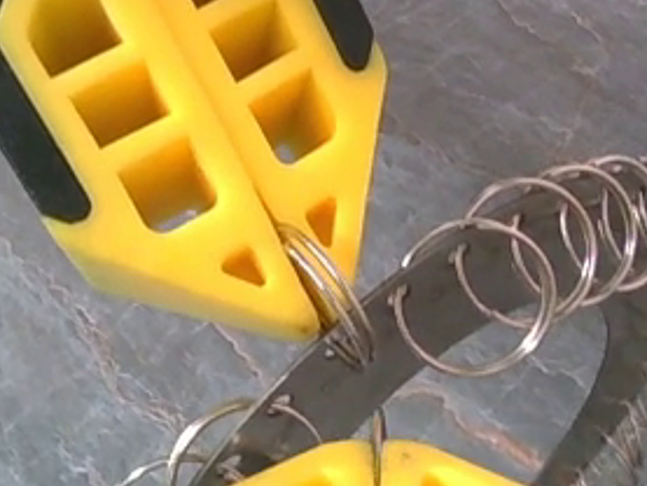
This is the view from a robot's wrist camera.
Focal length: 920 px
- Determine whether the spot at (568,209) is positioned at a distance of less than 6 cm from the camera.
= no
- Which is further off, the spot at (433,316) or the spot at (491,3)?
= spot at (491,3)
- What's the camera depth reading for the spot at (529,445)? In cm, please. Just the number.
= 28.2
